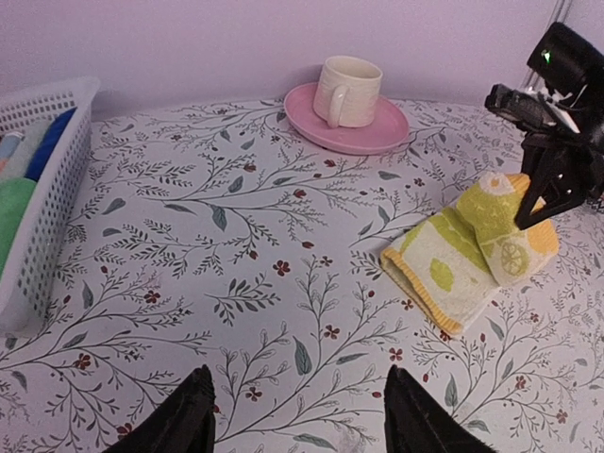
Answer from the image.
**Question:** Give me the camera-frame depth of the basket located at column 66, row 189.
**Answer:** Looks like 28.6 cm.

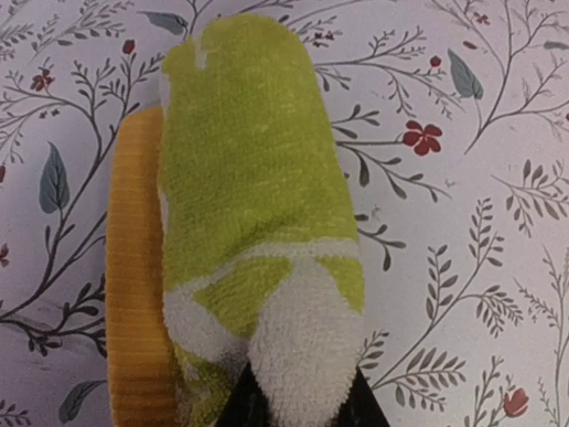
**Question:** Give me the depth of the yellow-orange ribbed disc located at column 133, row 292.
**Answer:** Looks like 9.7 cm.

